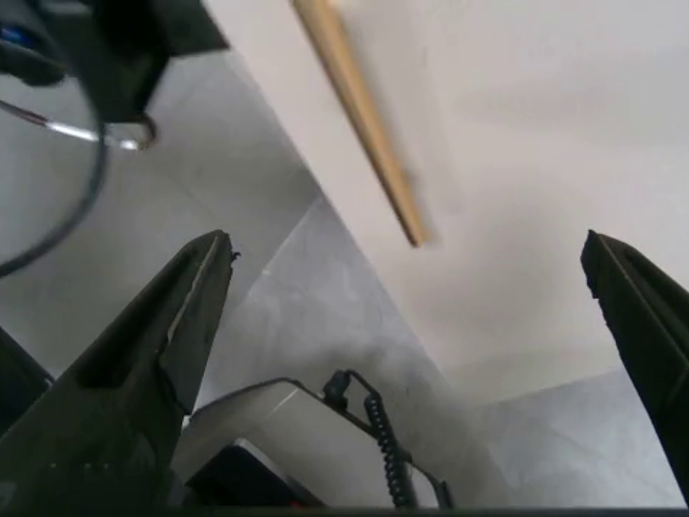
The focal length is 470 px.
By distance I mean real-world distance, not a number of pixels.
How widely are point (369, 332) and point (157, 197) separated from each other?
45.9cm

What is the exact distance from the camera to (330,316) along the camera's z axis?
0.975 meters

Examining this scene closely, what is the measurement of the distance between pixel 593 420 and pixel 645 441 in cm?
7.3

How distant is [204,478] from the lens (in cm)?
59.8

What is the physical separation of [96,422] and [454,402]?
0.794 metres

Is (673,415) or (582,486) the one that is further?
(582,486)

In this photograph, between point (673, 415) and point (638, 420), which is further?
point (638, 420)

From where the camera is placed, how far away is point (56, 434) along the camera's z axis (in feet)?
0.224

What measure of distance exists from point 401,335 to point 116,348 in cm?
82.9

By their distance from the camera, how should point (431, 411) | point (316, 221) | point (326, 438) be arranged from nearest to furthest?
point (326, 438), point (431, 411), point (316, 221)

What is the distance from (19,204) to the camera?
2.240 feet

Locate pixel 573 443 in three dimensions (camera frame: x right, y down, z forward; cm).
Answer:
(35.2, 28.3, 69.2)

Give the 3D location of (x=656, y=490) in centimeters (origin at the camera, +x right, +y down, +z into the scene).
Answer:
(43.7, 32.5, 62.0)

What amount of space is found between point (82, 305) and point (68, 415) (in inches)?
32.89

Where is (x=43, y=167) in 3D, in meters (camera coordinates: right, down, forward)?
(-0.424, -0.129, 0.686)

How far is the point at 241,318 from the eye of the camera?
1.071m

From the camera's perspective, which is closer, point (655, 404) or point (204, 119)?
point (655, 404)

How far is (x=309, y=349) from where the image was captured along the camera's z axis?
0.964 meters

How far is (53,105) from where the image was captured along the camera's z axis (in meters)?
0.666

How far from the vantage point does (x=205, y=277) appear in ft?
0.358

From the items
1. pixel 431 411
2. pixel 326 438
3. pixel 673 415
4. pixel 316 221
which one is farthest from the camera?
pixel 316 221

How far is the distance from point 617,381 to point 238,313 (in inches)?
30.17

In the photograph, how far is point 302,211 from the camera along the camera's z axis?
1.108m
